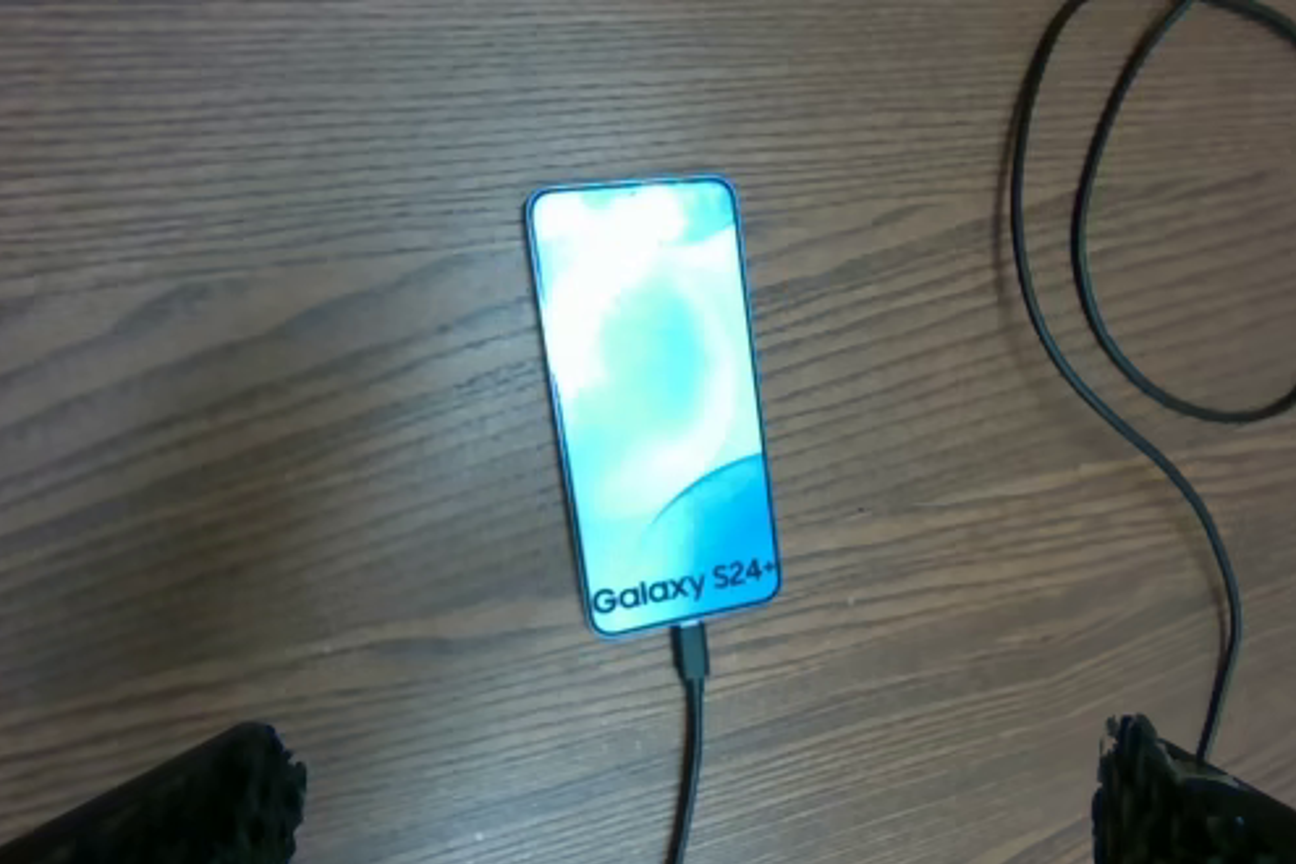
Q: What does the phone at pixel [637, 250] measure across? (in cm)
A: 7.5 cm
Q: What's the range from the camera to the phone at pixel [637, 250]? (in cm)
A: 29.7 cm
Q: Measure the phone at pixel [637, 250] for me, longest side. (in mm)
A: 157 mm
